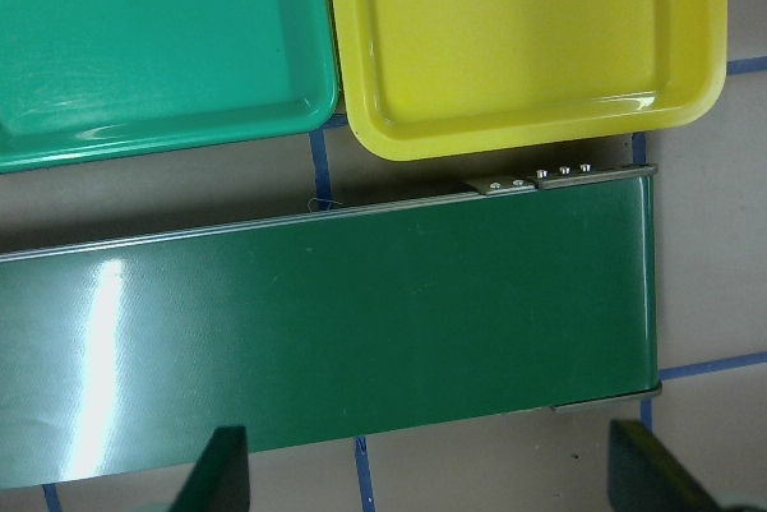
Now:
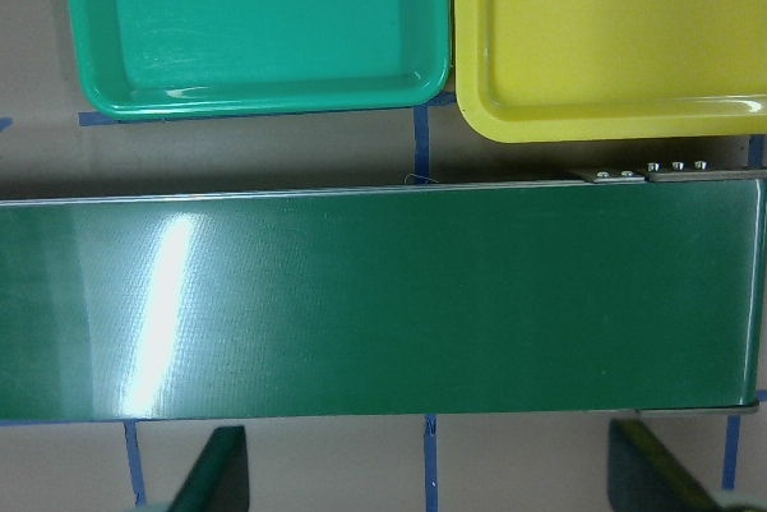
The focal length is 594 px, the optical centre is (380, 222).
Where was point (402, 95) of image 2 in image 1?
[294, 122]
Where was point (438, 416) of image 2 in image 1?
[369, 435]
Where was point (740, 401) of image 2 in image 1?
[646, 386]
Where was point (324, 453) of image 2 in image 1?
[257, 486]
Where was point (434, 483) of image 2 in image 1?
[371, 500]
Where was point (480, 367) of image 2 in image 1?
[398, 385]
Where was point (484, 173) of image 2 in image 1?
[386, 190]
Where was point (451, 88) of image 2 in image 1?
[342, 111]
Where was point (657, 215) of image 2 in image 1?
[550, 220]
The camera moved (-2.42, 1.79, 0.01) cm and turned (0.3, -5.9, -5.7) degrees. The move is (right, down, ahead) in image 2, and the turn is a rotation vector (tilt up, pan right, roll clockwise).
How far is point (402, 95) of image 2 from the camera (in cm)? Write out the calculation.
In image 1: (294, 122)
Lens distortion: small
Corrected for the turn = (294, 122) rotated by (-0.3, 5.9, 5.7) degrees = (366, 121)
Shift in x = 366 - 402 = -36 px
Pixels from centre = 366 - 380 = -14 px
Depth = (focal length * move right - pixels from centre * move ahead) / shift = (594 * (-2.42) - (-14) * 0.01) / (-36) = (-1437.48 - (-0.14)) / (-36) = -1437.34 / (-36) = 39.9 cm
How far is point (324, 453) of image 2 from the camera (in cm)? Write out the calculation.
In image 1: (257, 486)
Lens distortion: small
Corrected for the turn = (257, 486) rotated by (-0.3, 5.9, 5.7) degrees = (294, 475)
Shift in x = 294 - 324 = -30 px
Pixels from centre = 294 - 380 = -86 px
Depth = (focal length * move right - pixels from centre * move ahead) / shift = (594 * (-2.42) - (-86) * 0.01) / (-30) = (-1437.48 - (-0.86)) / (-30) = -1436.62 / (-30) = 47.9 cm
